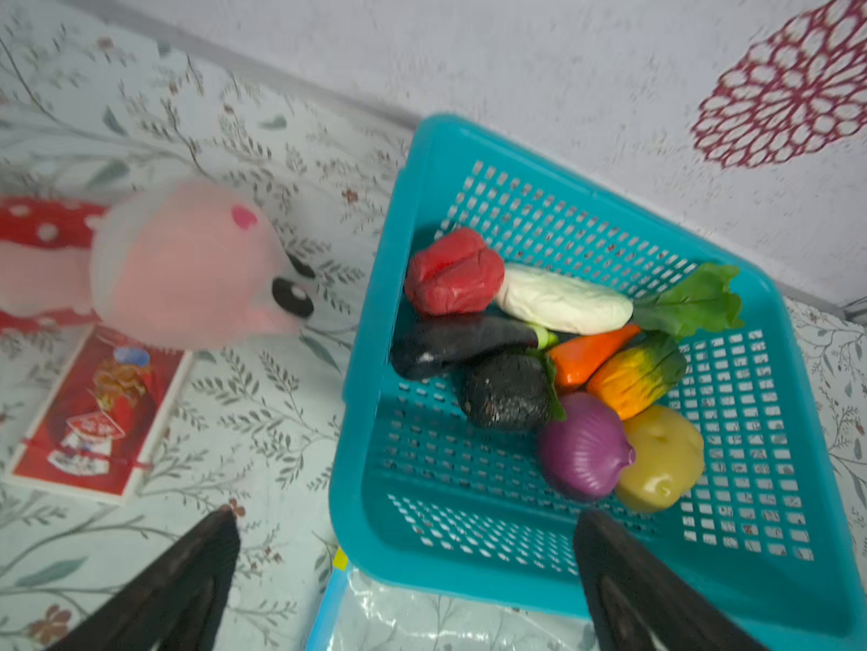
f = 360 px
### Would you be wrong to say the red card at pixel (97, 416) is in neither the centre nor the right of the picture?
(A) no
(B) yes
A

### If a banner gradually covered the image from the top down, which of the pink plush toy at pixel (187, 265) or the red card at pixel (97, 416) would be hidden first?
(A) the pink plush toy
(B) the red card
A

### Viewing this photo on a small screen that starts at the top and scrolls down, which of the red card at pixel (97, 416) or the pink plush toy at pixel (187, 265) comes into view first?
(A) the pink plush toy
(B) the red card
A

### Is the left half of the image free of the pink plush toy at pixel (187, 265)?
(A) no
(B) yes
A

